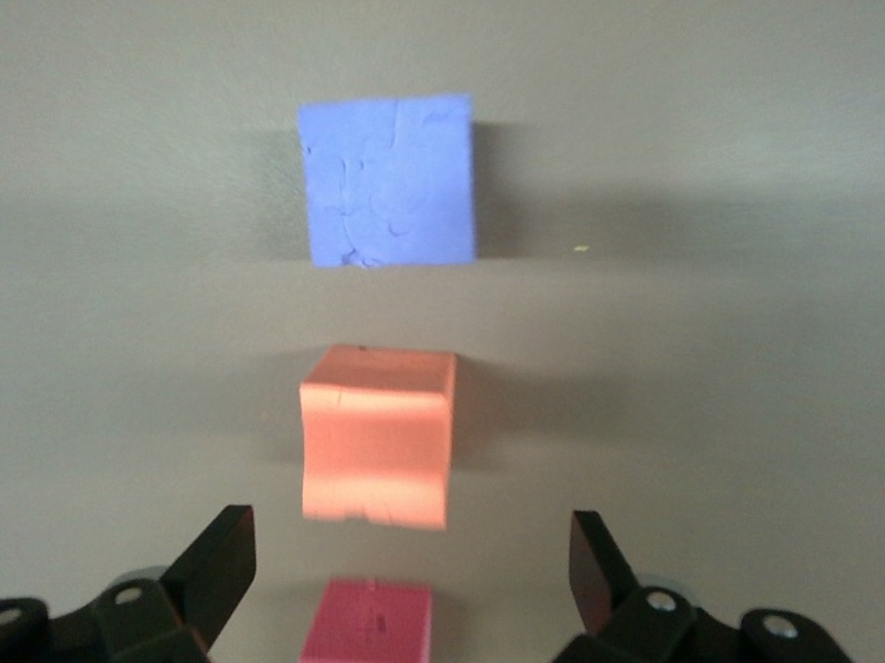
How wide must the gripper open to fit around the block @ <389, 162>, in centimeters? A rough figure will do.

Approximately 6 cm.

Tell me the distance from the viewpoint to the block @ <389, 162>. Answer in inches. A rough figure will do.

That's 7 in.

